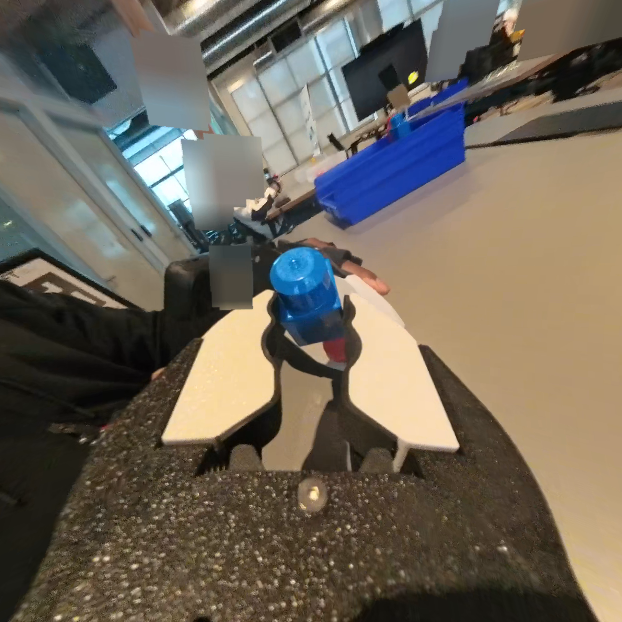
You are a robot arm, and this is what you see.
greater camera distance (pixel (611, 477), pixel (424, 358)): pixel (611, 477)
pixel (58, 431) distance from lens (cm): 24.2
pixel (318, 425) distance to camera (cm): 20.7
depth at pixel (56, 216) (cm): 211.4
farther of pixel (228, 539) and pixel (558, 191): pixel (558, 191)
